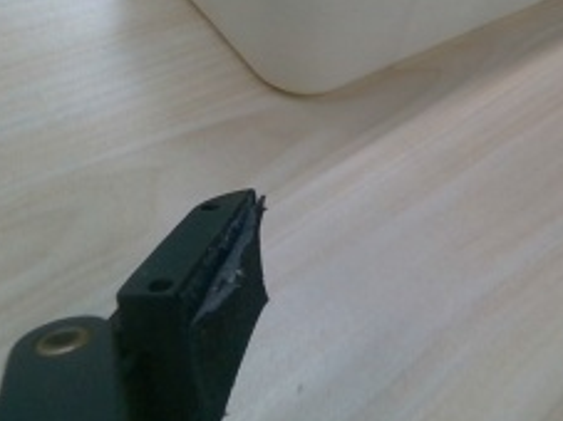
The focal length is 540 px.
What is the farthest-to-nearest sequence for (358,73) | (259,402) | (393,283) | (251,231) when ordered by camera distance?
(358,73) → (393,283) → (259,402) → (251,231)

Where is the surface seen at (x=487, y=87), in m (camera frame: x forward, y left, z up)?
(0.239, -0.096, 0.058)

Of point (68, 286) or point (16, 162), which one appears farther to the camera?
point (16, 162)

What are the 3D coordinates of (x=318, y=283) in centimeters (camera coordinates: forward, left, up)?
(18.2, -1.3, -2.4)

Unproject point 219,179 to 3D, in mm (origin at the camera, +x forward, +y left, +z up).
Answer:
(203, 22, 11)

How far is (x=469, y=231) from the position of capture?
19.5 centimetres

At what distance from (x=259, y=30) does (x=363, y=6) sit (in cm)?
4.1

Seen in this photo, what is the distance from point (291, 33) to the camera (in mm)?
195

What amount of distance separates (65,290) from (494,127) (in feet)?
0.577

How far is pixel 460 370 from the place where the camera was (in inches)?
6.54

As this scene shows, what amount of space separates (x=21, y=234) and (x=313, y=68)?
0.379 ft

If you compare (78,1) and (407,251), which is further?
(78,1)

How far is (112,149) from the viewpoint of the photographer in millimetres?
208

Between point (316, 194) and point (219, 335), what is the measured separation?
0.124 meters

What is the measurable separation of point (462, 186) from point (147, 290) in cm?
16.2

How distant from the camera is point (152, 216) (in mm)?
193

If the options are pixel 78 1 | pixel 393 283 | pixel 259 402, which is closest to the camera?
pixel 259 402

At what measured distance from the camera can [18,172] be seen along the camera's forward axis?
0.659ft

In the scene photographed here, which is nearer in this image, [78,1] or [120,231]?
[120,231]

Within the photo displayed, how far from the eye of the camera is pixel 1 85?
0.222 meters

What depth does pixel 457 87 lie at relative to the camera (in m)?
0.237

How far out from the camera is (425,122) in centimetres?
22.4

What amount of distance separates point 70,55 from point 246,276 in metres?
0.176
